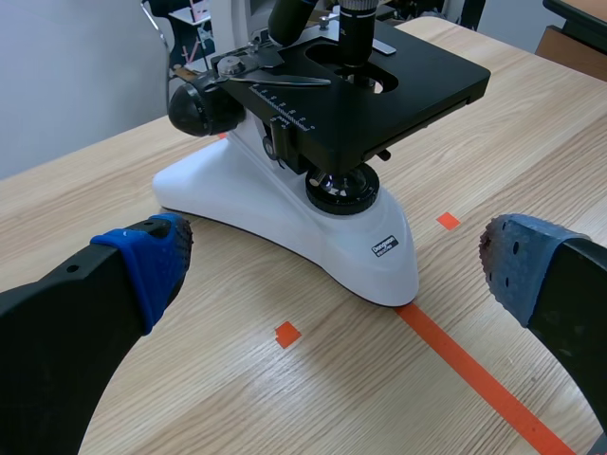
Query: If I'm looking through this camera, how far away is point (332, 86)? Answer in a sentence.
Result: The distance from the camera to point (332, 86) is 9.3 inches.
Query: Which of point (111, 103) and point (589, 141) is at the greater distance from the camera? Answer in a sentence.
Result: Between point (111, 103) and point (589, 141), the object deeper in the scene is point (111, 103).
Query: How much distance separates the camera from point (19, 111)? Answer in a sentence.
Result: From where the picture was taken, point (19, 111) is about 41.4 inches away.
